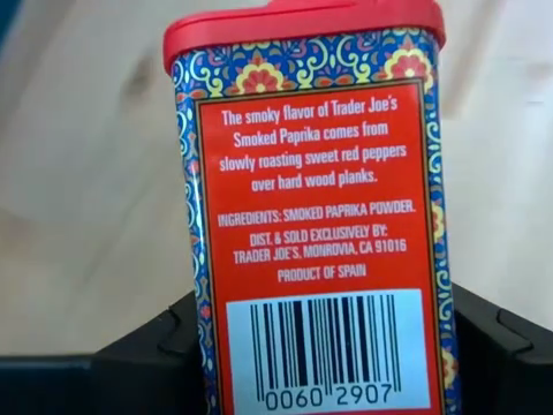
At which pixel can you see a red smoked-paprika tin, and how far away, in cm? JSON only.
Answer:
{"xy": [313, 231], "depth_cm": 6.0}

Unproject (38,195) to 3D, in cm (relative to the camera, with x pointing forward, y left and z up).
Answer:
(14.4, 9.0, 0.5)

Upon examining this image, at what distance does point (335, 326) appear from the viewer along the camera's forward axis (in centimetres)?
5.9

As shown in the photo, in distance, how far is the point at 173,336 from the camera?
63mm

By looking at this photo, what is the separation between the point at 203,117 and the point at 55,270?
0.12 metres

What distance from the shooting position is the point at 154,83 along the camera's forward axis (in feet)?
0.49

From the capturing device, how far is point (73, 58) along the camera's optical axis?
0.480 feet

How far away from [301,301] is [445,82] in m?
0.14

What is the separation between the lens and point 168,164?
14.9cm

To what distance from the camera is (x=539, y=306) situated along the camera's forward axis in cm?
16.6

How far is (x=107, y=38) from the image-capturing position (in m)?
0.15

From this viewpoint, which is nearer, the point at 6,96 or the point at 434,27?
the point at 434,27

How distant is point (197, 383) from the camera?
6.2 cm

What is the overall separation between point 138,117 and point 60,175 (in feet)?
0.12

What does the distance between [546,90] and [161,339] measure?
19.5 centimetres

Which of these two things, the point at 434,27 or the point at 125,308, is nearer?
the point at 434,27

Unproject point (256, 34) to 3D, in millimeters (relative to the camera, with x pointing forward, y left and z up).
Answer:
(61, 3, 28)

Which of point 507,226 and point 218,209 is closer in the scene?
point 218,209
